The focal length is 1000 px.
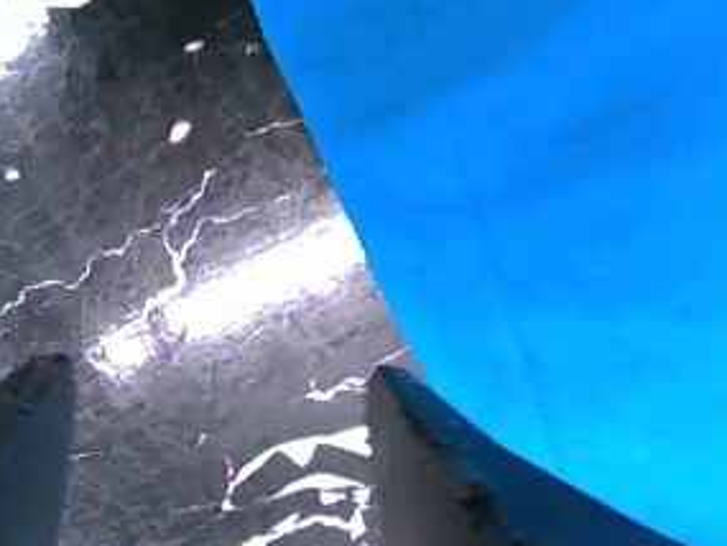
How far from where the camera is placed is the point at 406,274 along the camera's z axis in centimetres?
18.2

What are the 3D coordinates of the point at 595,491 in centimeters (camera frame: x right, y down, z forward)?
(4.8, 4.6, 21.8)

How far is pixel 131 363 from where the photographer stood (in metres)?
0.189

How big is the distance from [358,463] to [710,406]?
0.070m

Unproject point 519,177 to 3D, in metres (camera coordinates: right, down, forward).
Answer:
(0.026, -0.016, 0.173)

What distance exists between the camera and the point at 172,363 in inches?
7.48

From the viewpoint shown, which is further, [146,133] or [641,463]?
[641,463]

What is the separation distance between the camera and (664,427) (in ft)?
0.686

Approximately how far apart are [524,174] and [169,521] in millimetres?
108

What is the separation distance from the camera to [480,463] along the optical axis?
0.339ft

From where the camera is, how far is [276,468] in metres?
0.208

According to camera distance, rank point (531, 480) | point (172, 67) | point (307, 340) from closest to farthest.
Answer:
point (531, 480) < point (172, 67) < point (307, 340)

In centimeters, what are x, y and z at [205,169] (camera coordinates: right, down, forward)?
(-2.7, -1.8, 16.8)

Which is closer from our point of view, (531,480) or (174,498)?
(531,480)

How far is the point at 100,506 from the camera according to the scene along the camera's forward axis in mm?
210

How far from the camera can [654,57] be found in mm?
163

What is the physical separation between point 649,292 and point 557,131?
0.039 m

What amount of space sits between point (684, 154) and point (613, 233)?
0.018m

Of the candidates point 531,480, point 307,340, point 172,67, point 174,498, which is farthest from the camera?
point 174,498

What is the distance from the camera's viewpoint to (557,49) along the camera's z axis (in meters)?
0.161

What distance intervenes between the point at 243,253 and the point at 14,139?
4.5 centimetres

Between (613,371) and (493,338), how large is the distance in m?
0.025
